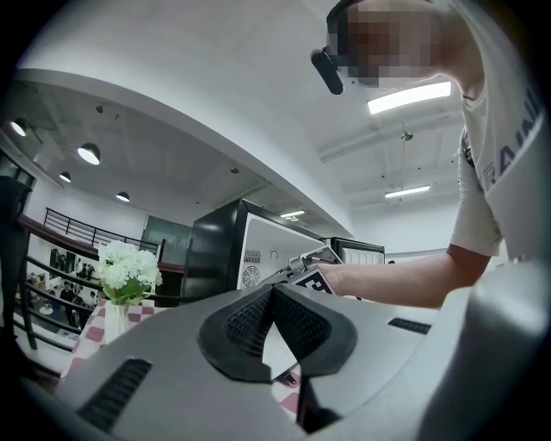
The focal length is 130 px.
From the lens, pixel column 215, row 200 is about 4.30 metres away.
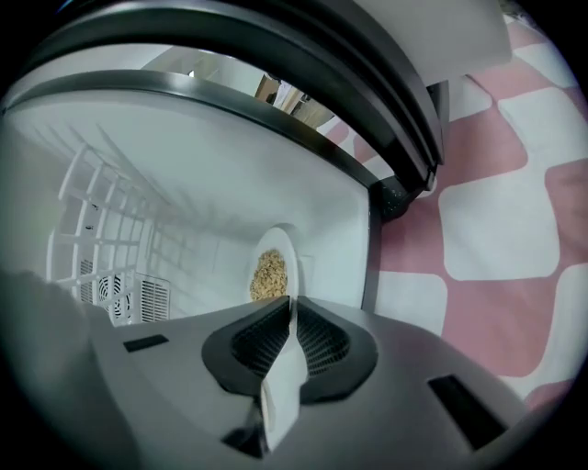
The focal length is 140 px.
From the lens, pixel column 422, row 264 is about 0.09 metres away.
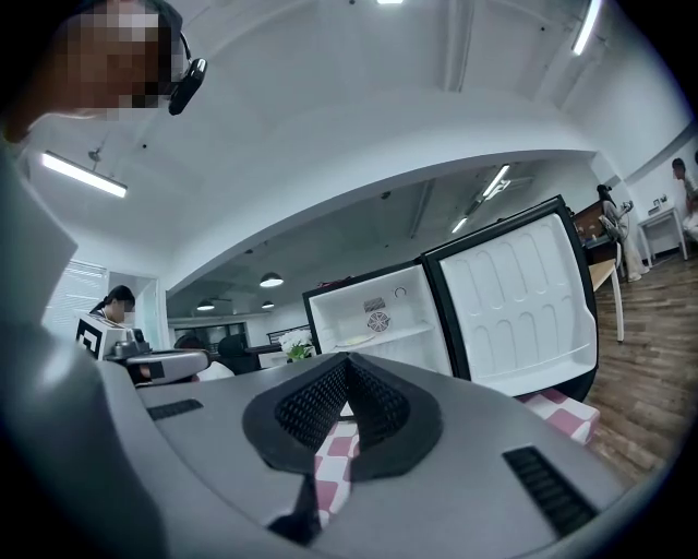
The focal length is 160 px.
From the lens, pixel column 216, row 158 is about 1.83 metres away.
